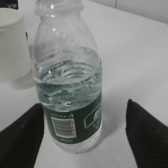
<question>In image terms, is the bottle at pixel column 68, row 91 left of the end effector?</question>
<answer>Yes.</answer>
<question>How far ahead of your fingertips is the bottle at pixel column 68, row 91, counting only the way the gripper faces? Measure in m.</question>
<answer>Estimated 0.024 metres.</answer>
